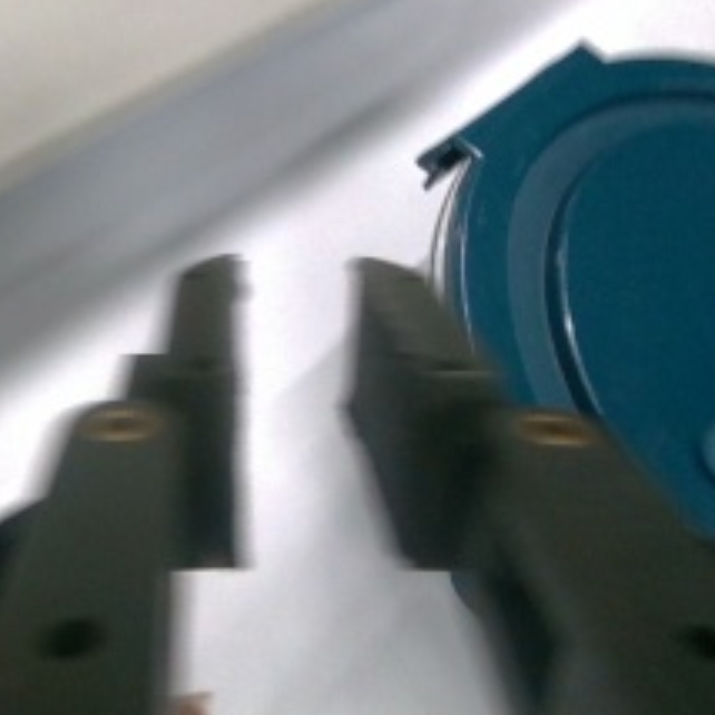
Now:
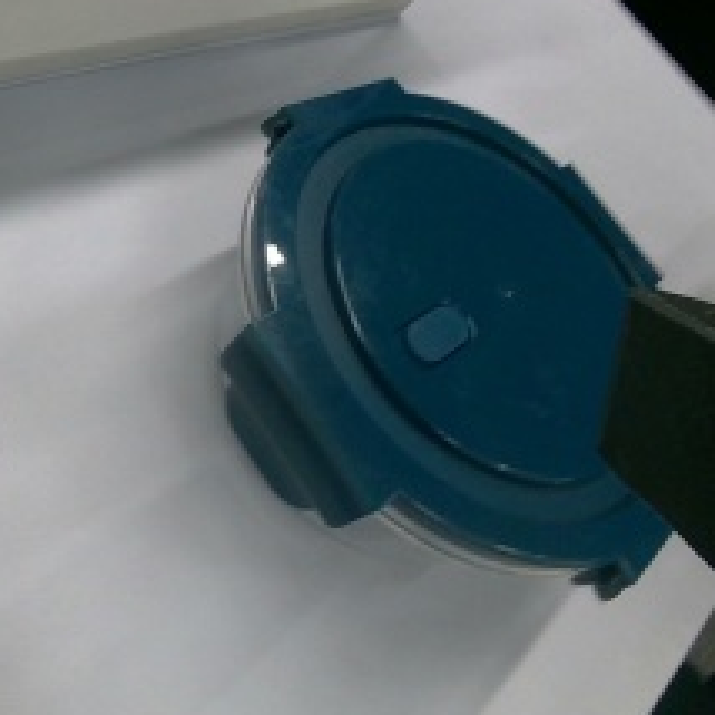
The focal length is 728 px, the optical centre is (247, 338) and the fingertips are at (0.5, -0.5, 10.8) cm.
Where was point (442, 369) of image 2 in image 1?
out of view
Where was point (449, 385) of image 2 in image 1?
out of view
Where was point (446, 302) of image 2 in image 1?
out of view
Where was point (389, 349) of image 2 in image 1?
[685, 484]
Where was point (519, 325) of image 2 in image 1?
out of view
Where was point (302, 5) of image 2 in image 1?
out of view
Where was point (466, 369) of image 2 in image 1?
out of view
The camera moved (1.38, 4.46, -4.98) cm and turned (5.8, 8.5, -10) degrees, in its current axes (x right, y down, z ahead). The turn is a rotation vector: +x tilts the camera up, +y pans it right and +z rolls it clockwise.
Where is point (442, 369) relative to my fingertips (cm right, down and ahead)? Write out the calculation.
Match in image 1: out of view, so can't triangulate
Depth ≈ 17.9 cm
Right of the camera = (x - centre x) * depth / focal length = (442 - 247) * 17.9 / 728 = 4.8 cm
Down from the camera = (y - centre y) * depth / focal length = (369 - 338) * 17.9 / 728 = 0.8 cm
Offset = (right, down, depth) - fingertips = (4.8, 0.8, 17.9) - (0.5, -0.5, 10.8) = (4.3, 1.3, 7.1) cm
Is that point where the fingertips would close? no
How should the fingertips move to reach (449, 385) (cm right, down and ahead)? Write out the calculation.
Match in image 1: out of view, so can't triangulate
Depth ≈ 17.8 cm
Right of the camera = (x - centre x) * depth / focal length = (449 - 247) * 17.8 / 728 = 4.9 cm
Down from the camera = (y - centre y) * depth / focal length = (385 - 338) * 17.8 / 728 = 1.1 cm
Offset = (right, down, depth) - fingertips = (4.9, 1.1, 17.8) - (0.5, -0.5, 10.8) = (4.4, 1.6, 7.0) cm
Is that point where the fingertips would close? no
